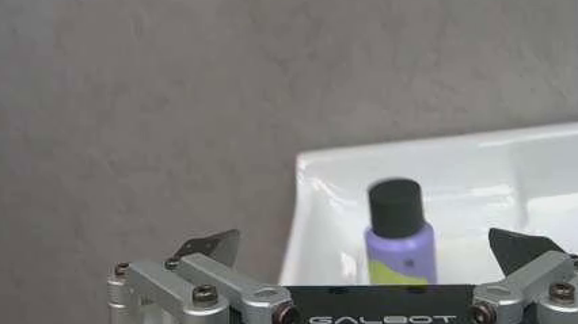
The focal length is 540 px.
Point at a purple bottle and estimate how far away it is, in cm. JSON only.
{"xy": [399, 237], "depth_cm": 30.9}
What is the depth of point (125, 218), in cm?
59.1
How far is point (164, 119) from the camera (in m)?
0.553
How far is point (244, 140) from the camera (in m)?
0.559
